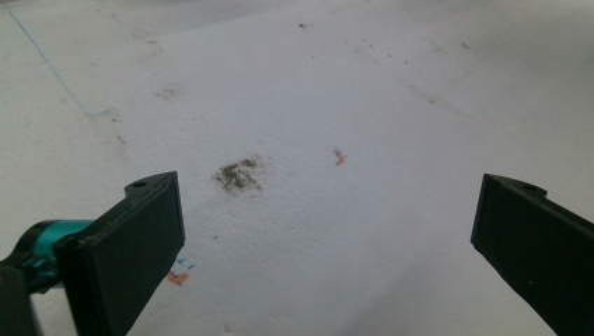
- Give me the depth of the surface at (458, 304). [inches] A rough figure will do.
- 5 inches.
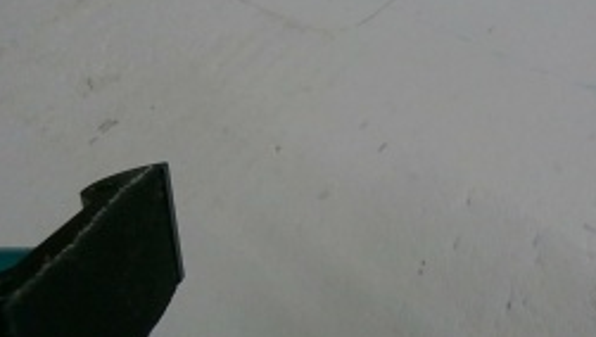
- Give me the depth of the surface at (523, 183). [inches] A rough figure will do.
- 7 inches.
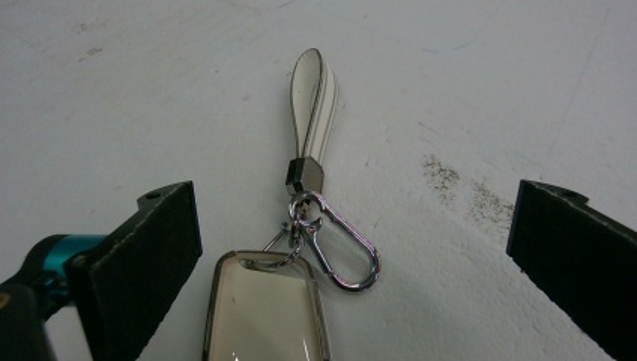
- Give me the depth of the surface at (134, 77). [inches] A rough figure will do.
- 8 inches.
